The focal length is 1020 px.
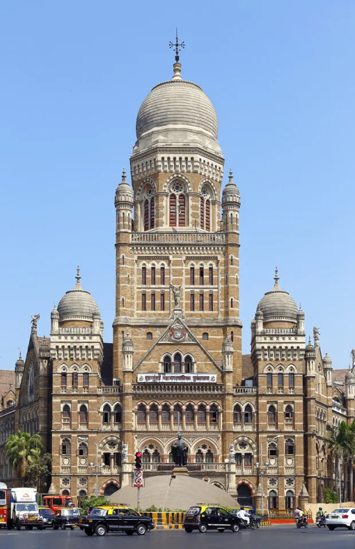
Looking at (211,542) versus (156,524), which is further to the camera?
(156,524)

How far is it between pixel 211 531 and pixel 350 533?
942 centimetres

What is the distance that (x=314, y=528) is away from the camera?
7319 cm

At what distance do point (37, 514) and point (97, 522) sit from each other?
461 inches

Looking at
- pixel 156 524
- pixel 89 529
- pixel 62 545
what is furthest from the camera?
pixel 156 524

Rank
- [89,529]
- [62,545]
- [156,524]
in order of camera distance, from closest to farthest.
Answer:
[62,545]
[89,529]
[156,524]

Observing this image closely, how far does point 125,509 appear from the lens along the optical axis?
6219 cm

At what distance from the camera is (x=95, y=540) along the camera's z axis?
53906 millimetres

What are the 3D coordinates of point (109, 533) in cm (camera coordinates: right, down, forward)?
(-429, 1639, 6438)

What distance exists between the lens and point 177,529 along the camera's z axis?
232 feet

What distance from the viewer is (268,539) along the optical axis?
179ft

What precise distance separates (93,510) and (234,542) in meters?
13.3

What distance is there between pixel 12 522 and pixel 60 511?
430cm

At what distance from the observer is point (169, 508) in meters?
78.0

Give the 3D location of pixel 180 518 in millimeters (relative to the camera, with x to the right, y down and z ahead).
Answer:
(187, 17739, 73938)

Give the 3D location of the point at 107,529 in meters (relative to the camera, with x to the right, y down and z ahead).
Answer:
(-4.21, 15.45, 61.53)

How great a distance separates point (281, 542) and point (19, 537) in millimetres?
14747

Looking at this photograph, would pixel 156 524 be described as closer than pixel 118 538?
No

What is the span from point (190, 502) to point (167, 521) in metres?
5.95

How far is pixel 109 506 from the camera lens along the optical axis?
62.9m

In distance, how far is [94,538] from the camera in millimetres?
56125

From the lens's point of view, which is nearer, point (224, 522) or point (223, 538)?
point (223, 538)

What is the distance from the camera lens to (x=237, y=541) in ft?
173
